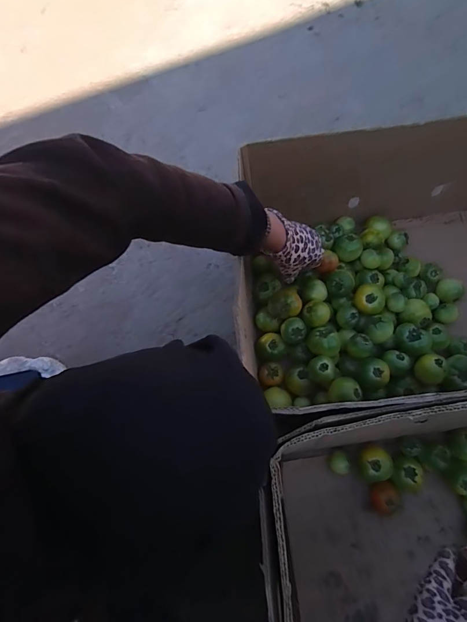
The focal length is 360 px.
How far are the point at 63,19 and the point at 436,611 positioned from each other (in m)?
1.40

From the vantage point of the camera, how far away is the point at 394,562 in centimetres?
44.5

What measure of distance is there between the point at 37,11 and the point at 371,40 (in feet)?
2.78

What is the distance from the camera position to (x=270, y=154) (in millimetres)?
499

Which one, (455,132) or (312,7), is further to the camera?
(312,7)

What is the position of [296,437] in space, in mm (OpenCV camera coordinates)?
(65, 128, 346)

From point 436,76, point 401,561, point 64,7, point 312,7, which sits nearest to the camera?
point 401,561

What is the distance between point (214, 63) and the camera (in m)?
0.88

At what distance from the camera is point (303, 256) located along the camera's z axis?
475mm

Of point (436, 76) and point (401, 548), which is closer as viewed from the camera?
point (401, 548)

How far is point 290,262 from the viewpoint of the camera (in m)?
0.47

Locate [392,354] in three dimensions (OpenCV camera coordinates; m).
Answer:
(0.239, 0.067, 0.511)

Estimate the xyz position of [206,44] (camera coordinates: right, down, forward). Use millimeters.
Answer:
(-54, -632, 927)

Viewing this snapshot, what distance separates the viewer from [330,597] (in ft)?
1.42

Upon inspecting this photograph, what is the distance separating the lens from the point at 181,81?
86.2 centimetres

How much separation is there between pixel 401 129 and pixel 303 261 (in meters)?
0.22

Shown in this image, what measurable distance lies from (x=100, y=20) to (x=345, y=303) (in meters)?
0.99

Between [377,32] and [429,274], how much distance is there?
2.039 ft

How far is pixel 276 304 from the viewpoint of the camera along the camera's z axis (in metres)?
0.55

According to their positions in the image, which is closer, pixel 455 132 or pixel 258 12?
pixel 455 132

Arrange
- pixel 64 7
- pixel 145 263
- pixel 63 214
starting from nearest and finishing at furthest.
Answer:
pixel 63 214
pixel 145 263
pixel 64 7

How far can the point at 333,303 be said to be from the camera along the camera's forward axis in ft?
1.92

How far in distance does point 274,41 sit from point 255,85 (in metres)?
0.14
